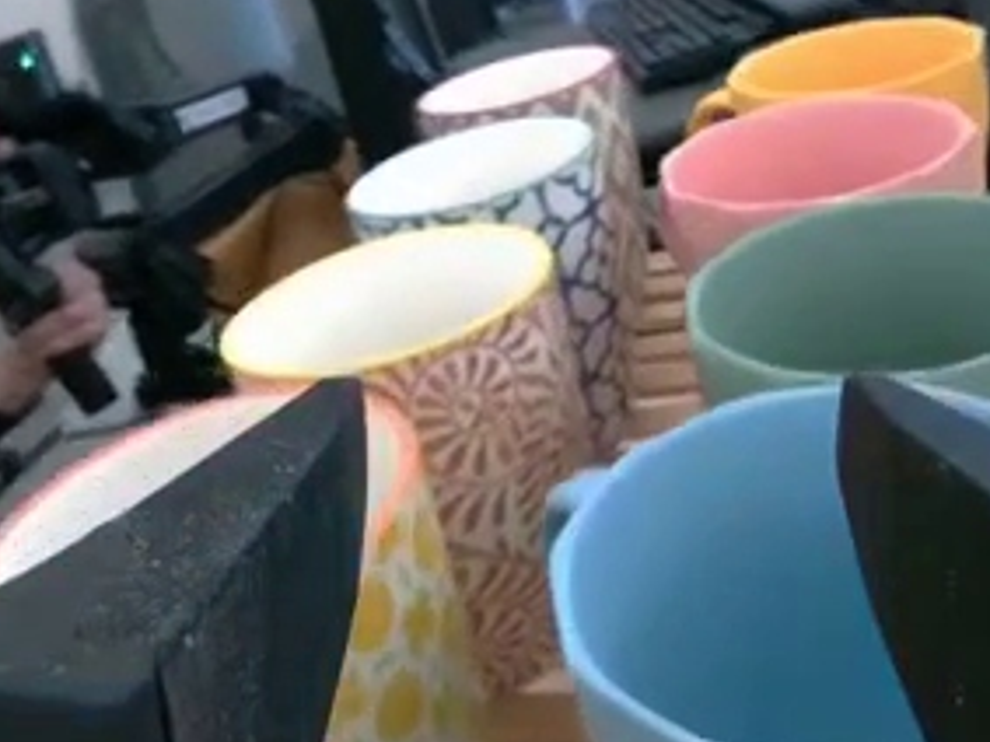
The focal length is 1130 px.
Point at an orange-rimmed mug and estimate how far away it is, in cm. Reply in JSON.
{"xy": [872, 57], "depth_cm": 43.4}
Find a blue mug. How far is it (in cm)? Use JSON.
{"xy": [739, 589], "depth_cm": 21.3}
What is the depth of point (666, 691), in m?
0.203
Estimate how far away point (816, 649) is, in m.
0.219
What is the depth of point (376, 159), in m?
0.775
